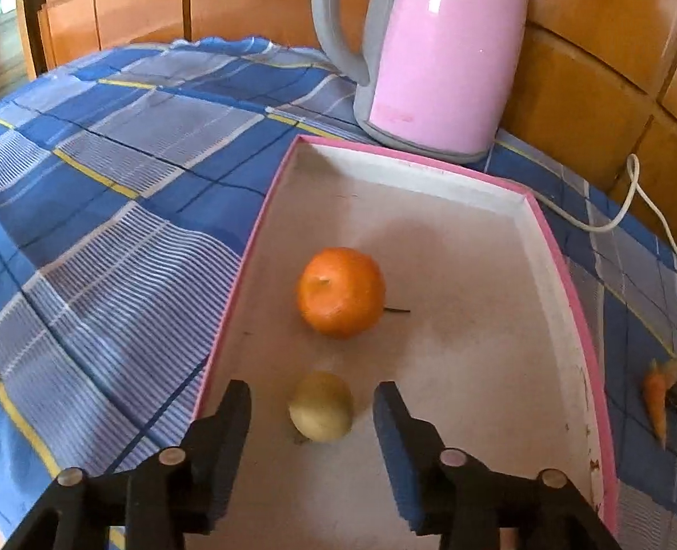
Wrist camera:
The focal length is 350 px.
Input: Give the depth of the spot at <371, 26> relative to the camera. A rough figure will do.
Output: Roughly 240 millimeters from the viewpoint.
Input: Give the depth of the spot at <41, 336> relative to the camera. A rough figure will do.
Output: Roughly 139 millimeters from the viewpoint.
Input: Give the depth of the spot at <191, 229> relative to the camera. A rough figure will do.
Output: Roughly 205 millimeters from the viewpoint.
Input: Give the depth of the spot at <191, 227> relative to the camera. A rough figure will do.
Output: Roughly 207 millimeters from the viewpoint.
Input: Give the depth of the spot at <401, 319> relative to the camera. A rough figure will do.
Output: Roughly 182 millimeters from the viewpoint.
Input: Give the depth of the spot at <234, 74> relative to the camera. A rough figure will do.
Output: Roughly 395 millimeters from the viewpoint.
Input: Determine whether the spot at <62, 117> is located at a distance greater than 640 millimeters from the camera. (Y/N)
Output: N.
